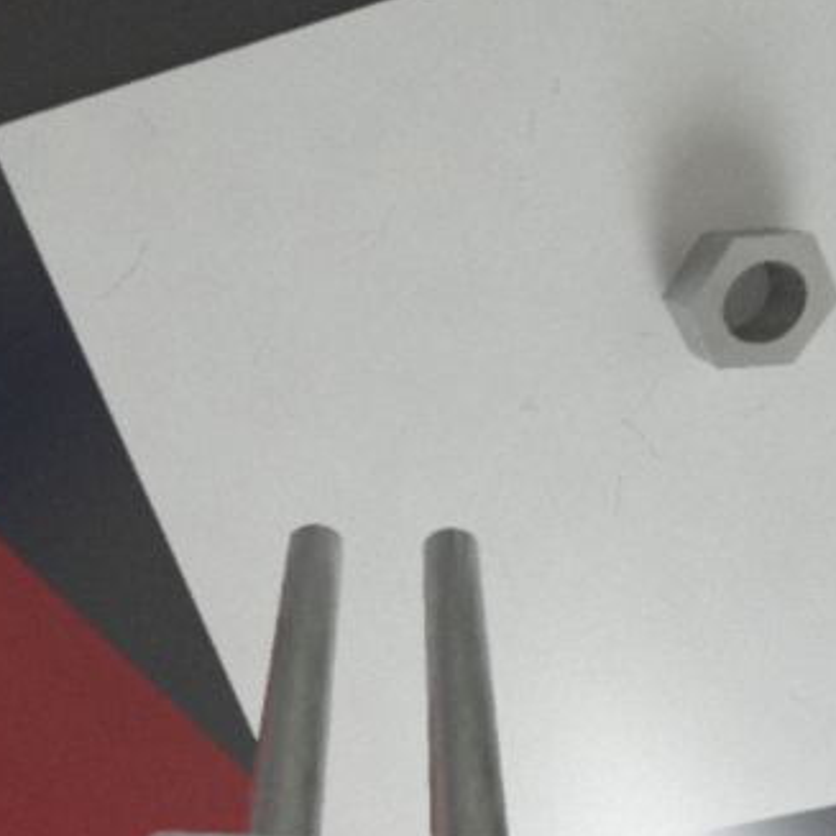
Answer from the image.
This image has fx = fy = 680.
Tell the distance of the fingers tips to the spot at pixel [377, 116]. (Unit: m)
Around 0.126 m, I'd say.
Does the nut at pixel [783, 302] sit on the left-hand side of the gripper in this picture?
No
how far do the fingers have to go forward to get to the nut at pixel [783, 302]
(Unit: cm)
Approximately 9.1 cm.
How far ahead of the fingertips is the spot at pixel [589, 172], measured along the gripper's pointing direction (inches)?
Approx. 4.4 in.
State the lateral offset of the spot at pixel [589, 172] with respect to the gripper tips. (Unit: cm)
5.9 cm right, roughly.
